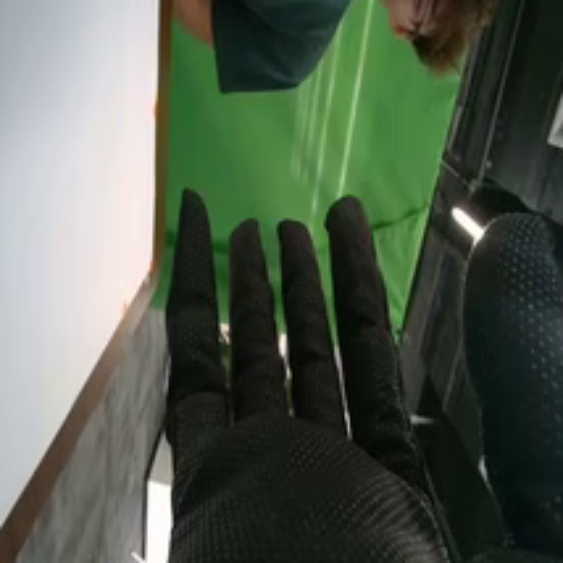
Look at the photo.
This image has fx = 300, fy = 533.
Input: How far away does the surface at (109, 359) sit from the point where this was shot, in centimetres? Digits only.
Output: 37.2
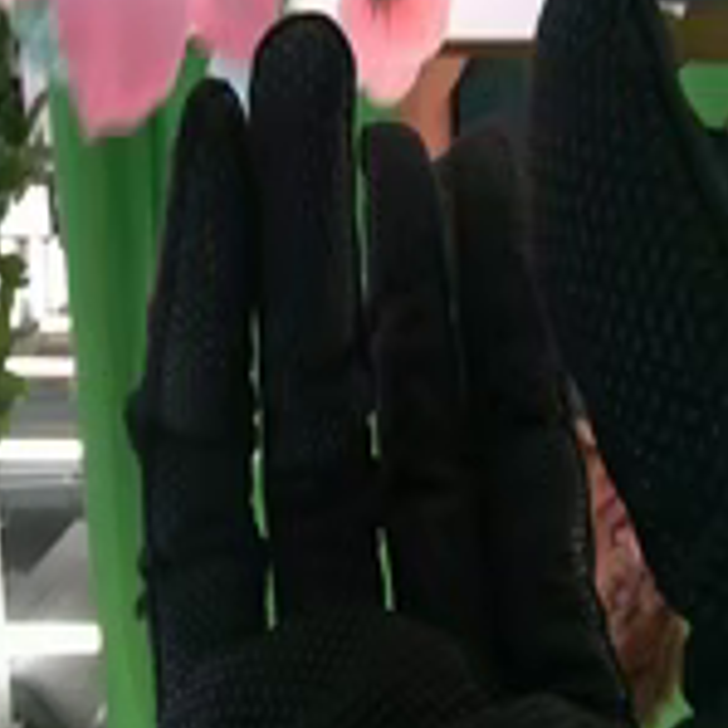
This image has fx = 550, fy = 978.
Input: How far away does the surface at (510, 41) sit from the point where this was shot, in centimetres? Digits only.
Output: 34.4
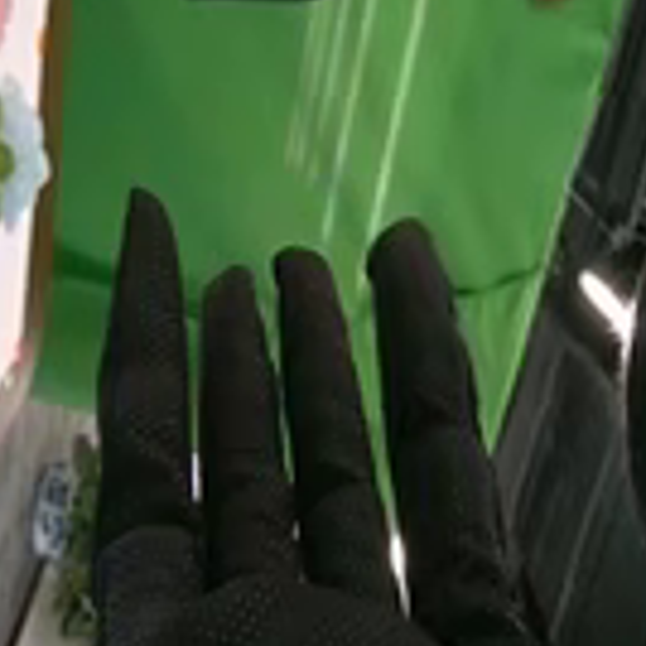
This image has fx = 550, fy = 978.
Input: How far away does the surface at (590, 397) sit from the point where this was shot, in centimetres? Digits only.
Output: 247.0
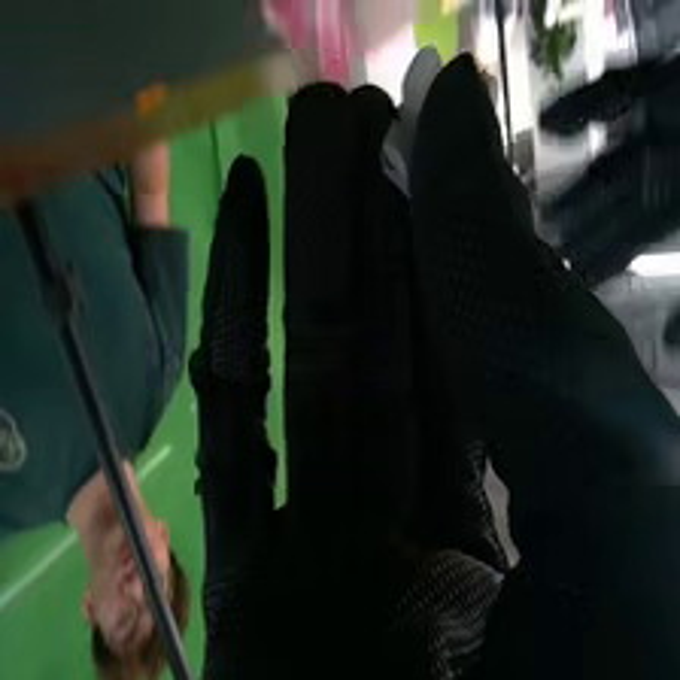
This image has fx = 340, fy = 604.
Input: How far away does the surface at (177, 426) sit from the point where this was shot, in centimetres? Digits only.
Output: 122.6
